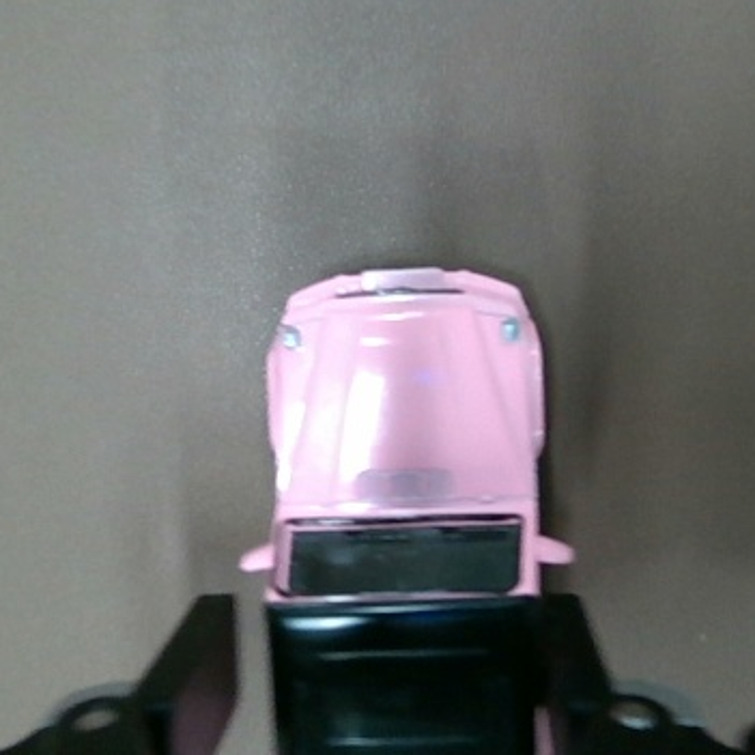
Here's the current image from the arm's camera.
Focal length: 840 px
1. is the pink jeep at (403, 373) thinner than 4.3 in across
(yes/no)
Yes
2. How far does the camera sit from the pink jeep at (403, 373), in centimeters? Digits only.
13.6
